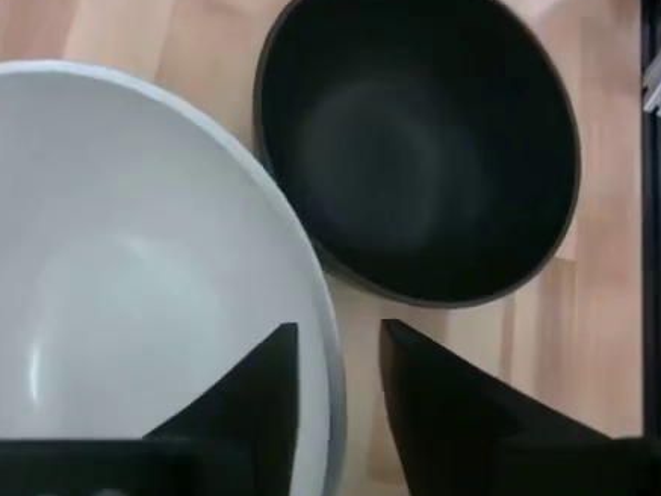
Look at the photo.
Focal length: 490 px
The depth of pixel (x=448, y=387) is 7.3 cm.
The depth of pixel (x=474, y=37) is 24.3 cm.
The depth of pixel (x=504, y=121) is 25.2 cm.
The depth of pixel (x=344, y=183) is 25.6 cm.
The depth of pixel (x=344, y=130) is 26.0 cm.
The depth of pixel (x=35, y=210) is 14.9 cm.
